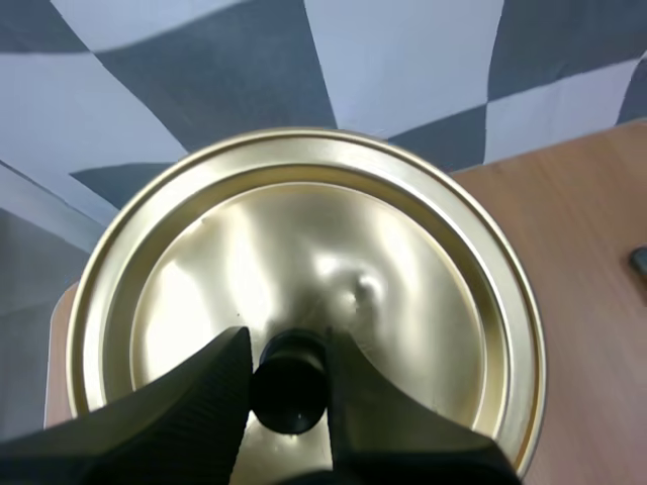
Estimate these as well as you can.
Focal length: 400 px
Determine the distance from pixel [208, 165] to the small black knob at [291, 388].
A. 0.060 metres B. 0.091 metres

B

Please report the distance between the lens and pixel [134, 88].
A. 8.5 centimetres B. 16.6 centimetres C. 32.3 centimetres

C

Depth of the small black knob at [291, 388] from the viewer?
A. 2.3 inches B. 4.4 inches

B

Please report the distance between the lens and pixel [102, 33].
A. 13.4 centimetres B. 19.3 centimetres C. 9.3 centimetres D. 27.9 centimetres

D

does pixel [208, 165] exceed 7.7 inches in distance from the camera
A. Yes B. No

B

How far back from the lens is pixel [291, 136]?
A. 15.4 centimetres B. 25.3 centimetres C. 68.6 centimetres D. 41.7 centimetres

A

